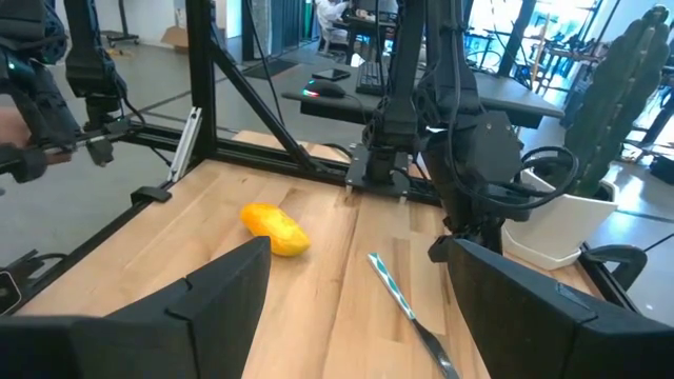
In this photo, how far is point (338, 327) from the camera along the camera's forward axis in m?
0.395

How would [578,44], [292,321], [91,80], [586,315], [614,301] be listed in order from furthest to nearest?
[578,44]
[91,80]
[614,301]
[292,321]
[586,315]

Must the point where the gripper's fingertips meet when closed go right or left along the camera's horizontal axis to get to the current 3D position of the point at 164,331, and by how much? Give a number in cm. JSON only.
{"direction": "left", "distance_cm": 3.7}

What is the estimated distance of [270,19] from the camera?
4845 mm

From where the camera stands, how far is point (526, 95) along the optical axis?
3.354 feet

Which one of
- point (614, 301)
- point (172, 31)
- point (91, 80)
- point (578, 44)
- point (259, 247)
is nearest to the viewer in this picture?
point (259, 247)

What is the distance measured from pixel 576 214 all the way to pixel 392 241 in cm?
26.5

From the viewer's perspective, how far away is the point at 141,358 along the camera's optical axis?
4.6 centimetres

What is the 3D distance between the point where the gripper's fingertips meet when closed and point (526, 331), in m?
0.050

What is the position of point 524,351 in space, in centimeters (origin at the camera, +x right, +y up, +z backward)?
(4.0, -3.4, -7.1)

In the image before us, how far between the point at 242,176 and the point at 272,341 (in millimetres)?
371

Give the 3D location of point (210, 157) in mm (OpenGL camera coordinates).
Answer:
(-258, 70, -705)

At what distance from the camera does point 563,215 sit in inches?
19.22

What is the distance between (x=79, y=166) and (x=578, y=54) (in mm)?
5071

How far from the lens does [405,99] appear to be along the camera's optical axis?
58.8cm

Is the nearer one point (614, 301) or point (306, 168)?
point (614, 301)

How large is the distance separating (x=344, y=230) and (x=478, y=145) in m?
0.267

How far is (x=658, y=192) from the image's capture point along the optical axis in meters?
2.971

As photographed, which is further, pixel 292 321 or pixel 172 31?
pixel 172 31

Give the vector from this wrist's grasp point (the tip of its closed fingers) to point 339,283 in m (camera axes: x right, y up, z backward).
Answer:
(-0.004, -0.105, -0.347)

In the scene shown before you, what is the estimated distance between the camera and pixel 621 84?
42.6cm

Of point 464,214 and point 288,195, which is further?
point 288,195

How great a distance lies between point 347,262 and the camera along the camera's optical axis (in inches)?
19.47

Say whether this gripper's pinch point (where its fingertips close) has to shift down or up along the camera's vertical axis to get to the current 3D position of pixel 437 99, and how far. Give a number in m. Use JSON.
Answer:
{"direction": "up", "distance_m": 0.129}

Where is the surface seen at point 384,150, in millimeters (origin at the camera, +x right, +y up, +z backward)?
(95, 78, -646)

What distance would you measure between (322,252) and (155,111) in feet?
9.828

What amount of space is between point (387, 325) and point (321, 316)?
0.259 ft
